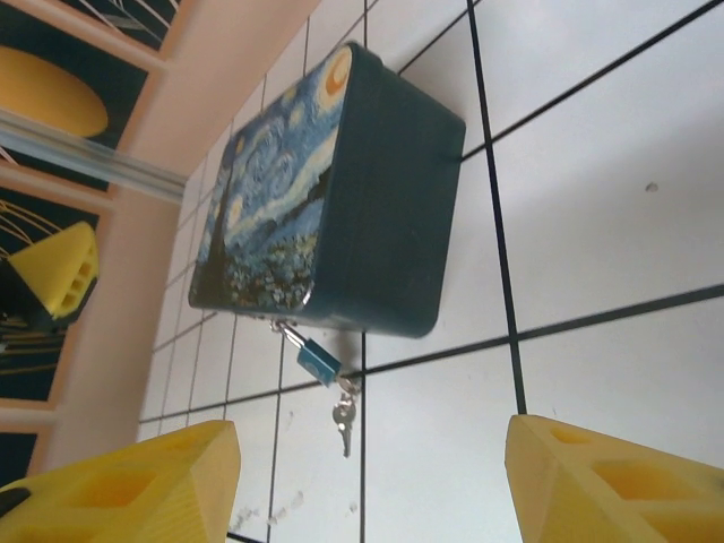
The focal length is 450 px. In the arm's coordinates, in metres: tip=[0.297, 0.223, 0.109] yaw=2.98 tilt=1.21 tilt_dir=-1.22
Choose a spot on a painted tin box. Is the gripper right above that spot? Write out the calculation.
Painted tin box: pixel (330, 217)
Where the gripper would land: (606, 462)
Error right in the image ~ -0.049 m
Error up in the image ~ 0.093 m
Image right, in the arm's axes = (cos(yaw), sin(yaw)) = (cos(2.98), sin(2.98)) = (-0.987, 0.161)
Image up, in the arm's axes = (-sin(yaw), cos(yaw)) = (-0.161, -0.987)
Move = error right * image right + error up * image up = -0.049 * (-0.987, 0.161) + 0.093 * (-0.161, -0.987) = (0.033, -0.100) m
Target = tip + move = (0.297, 0.223) + (0.033, -0.100) = (0.330, 0.123) m
Length of the move = sqrt(0.033**2 + (-0.100)**2) = 0.105 m
Lined up (within 0.02 m)? 0.105 >= 0.02, so no
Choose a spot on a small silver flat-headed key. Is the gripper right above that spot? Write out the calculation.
Small silver flat-headed key: pixel (345, 412)
Where the gripper would land: (606, 462)
Error right in the image ~ -0.140 m
Error up in the image ~ 0.039 m
Image right, in the arm's axes = (cos(yaw), sin(yaw)) = (cos(2.98), sin(2.98)) = (-0.987, 0.161)
Image up, in the arm's axes = (-sin(yaw), cos(yaw)) = (-0.161, -0.987)
Move = error right * image right + error up * image up = -0.140 * (-0.987, 0.161) + 0.039 * (-0.161, -0.987) = (0.132, -0.061) m
Target = tip + move = (0.297, 0.223) + (0.132, -0.061) = (0.429, 0.162) m
Length of the move = sqrt(0.132**2 + (-0.061)**2) = 0.145 m
Lined up (within 0.02 m)? 0.145 >= 0.02, so no
